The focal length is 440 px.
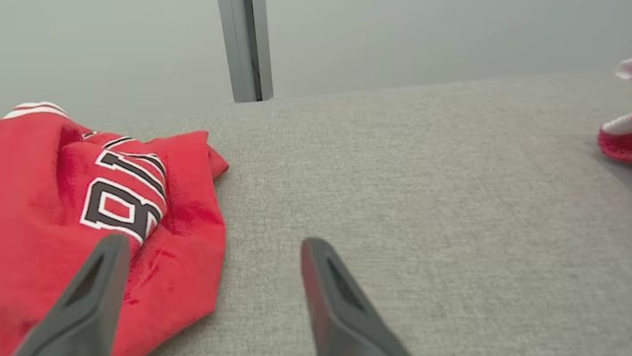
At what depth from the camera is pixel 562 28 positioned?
0.67 m

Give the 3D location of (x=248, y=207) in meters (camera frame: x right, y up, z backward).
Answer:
(-0.038, -0.016, -0.248)

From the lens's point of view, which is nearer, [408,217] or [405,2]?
[408,217]

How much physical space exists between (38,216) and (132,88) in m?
0.57

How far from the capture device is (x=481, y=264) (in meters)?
0.21

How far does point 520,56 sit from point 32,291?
687mm

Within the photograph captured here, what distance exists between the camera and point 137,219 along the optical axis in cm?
18.0

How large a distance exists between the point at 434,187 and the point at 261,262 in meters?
0.11

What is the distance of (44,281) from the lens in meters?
0.15

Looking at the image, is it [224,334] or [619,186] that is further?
[619,186]

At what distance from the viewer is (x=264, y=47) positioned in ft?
2.18

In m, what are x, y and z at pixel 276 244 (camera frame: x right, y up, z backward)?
(-0.020, -0.033, -0.221)

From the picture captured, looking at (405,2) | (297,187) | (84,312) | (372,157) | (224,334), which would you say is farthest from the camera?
(405,2)

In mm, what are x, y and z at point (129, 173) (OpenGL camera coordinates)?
(-88, 3, -197)

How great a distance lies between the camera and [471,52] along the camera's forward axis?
2.229 ft

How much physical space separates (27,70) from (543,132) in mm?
709

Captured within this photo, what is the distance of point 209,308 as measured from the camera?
0.18m

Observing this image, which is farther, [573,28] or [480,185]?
[573,28]

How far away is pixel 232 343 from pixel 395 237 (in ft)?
0.32

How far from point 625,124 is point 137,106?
24.63 inches

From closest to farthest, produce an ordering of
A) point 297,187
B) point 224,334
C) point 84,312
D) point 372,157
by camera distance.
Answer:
point 84,312
point 224,334
point 297,187
point 372,157

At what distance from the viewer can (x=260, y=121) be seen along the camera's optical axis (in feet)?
1.18

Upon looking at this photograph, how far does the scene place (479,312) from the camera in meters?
0.19
